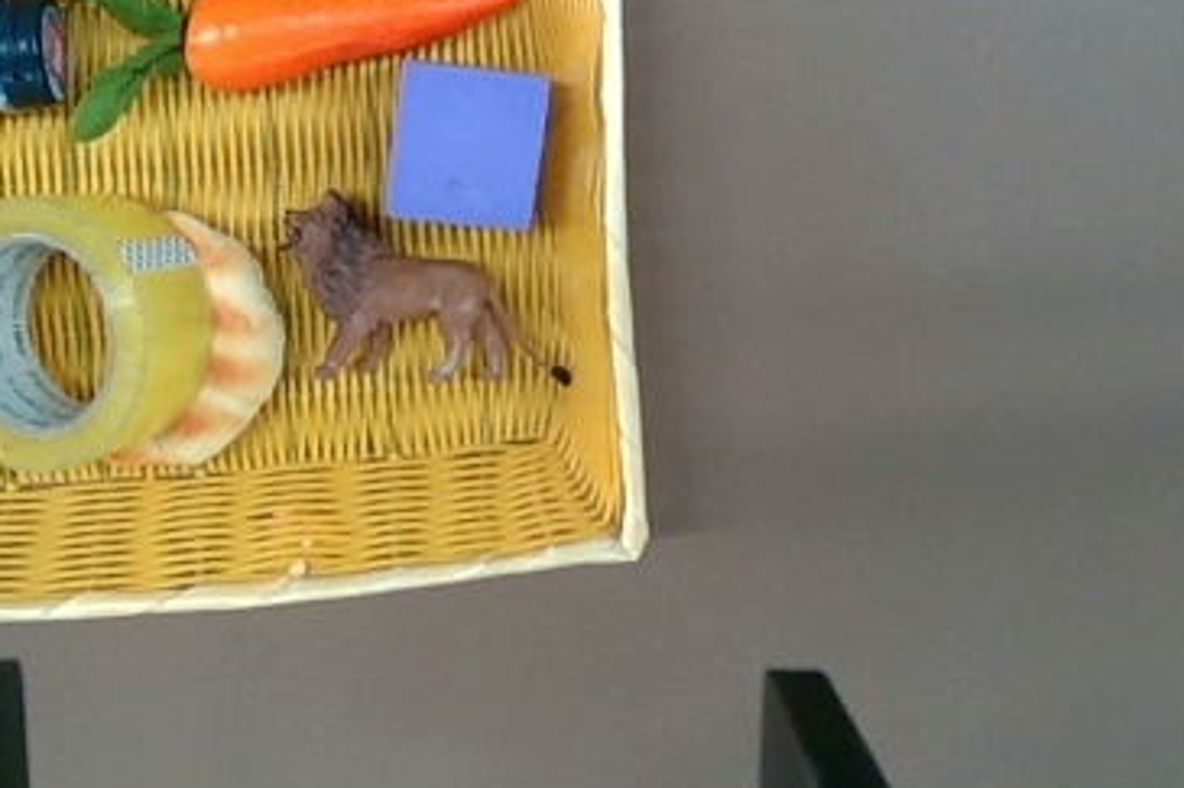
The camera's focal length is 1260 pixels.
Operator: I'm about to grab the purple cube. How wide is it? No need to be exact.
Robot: 2 inches.
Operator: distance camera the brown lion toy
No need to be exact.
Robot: 21 inches.
